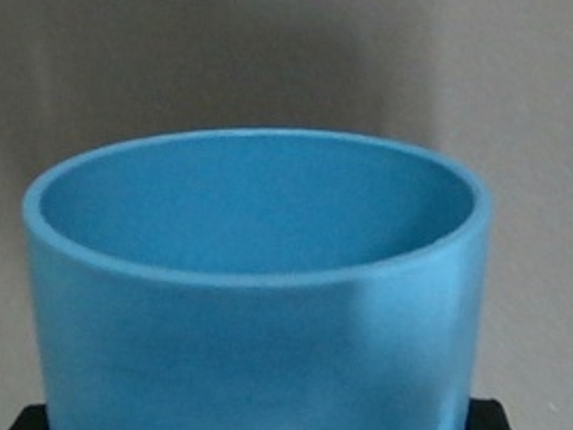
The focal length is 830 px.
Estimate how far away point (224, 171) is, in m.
0.172
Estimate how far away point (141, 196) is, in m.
0.164
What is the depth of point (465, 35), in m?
0.202
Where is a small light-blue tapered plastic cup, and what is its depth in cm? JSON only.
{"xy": [258, 299], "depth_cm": 11.0}
